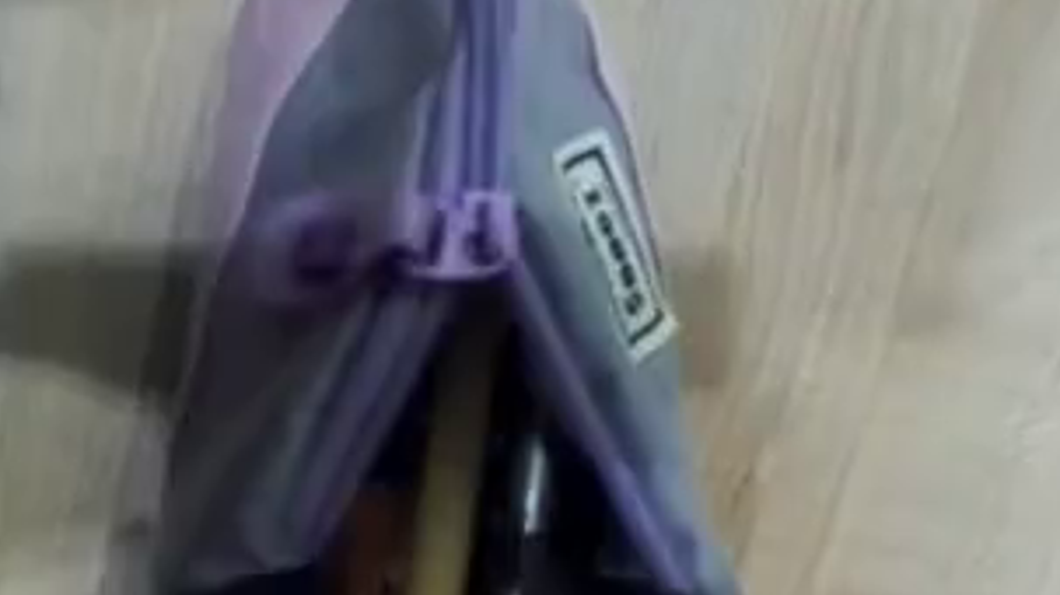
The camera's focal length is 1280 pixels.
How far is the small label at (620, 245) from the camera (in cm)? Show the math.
Real size ≈ 4.1 cm
Edges: (579, 137), (659, 346)
Size in the image = sqrt((659 - 579)^2 + (346 - 137)^2) = 224 px
Distance = focal length * real size / size in the image = 1280 * 4.1 / 224 = 23.4 cm
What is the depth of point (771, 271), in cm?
28.4
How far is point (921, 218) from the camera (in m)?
0.284
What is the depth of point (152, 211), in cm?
27.1
